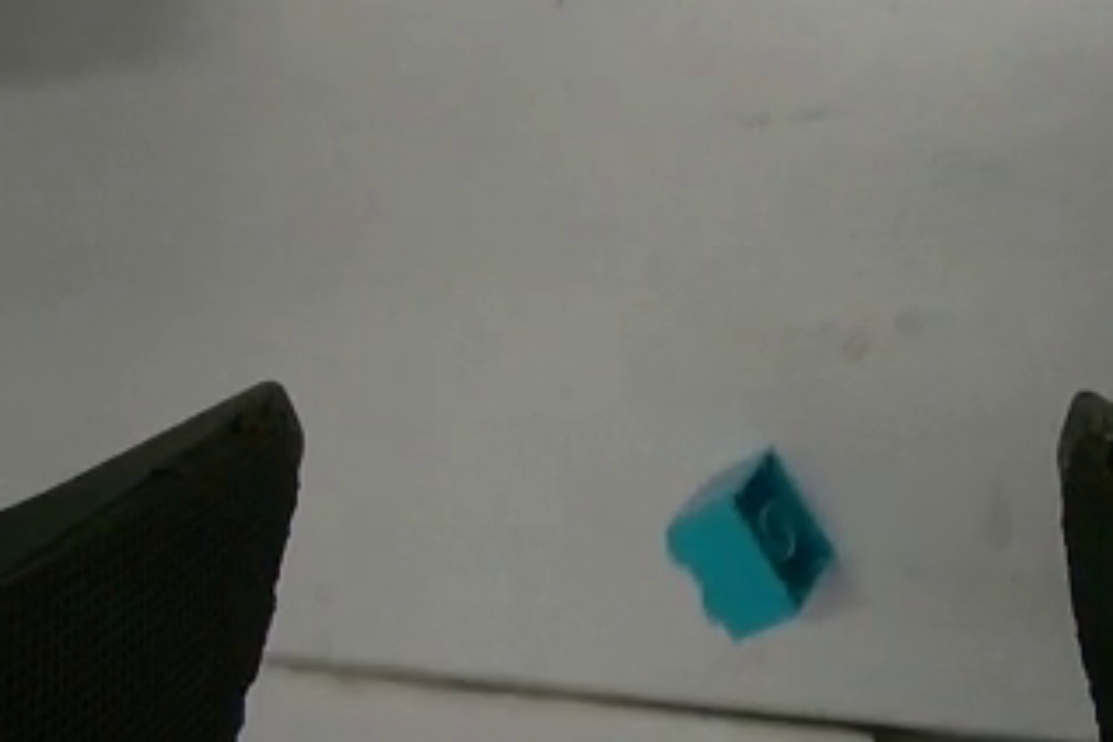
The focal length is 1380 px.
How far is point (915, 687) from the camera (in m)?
0.341
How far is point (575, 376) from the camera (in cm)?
35.1
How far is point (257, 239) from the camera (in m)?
0.374
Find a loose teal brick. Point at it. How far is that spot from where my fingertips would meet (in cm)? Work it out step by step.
Where the fingertips would meet: at (674, 418), depth ≈ 14.9 cm
Loose teal brick: at (750, 540), depth ≈ 31.0 cm
Ahead = object depth − fingertip depth = 31.0 − 14.9 = 16.1 cm
Right of the fingertips ≈ 1.0 cm
Down from the fingertips ≈ 4.6 cm
Straight-line distance = √(ahead² + right² + down²) = √(16.1² + 1.0² + 4.6²) = 16.8 cm
